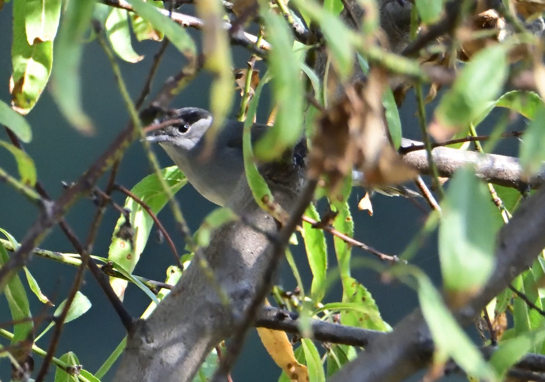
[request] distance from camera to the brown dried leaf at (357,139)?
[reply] 42.4 centimeters
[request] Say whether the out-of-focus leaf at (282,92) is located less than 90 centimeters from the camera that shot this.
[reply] Yes
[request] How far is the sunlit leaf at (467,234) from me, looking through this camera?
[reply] 40.4 centimeters
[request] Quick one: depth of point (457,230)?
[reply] 40.4 centimeters
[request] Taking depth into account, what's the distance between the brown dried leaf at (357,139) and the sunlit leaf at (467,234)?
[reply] 6.3 centimeters
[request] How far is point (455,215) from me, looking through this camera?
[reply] 40.7 centimeters
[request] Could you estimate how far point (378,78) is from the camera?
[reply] 42.6 centimeters
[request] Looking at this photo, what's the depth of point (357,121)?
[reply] 42.6 centimeters
